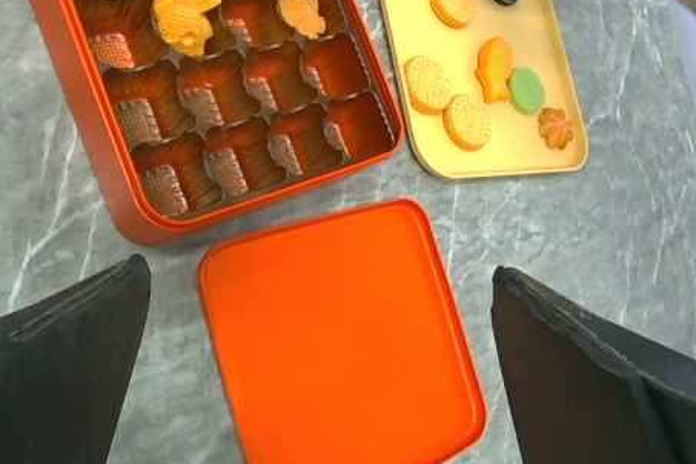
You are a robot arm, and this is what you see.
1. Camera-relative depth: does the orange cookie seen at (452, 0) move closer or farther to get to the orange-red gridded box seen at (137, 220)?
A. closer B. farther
A
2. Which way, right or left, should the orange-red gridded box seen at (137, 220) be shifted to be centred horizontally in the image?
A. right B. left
A
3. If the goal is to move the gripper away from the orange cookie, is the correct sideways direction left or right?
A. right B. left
B
